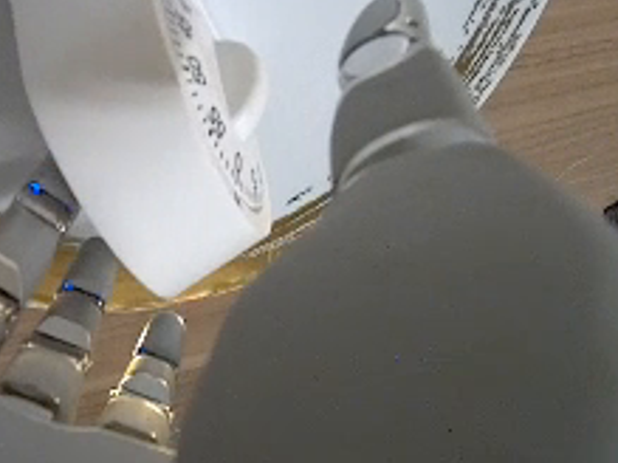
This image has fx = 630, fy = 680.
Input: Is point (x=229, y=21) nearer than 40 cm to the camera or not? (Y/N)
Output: Y.
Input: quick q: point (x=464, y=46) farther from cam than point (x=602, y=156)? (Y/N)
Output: N.
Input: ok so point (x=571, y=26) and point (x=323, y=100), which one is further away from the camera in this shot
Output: Of point (x=571, y=26) and point (x=323, y=100), the more distant from the viewpoint is point (x=571, y=26).
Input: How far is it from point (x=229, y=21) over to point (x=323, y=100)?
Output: As the crow flies, point (x=229, y=21) to point (x=323, y=100) is 4.9 cm.
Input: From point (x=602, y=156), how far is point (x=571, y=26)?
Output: The straight-line distance between point (x=602, y=156) and point (x=571, y=26) is 9.7 cm.
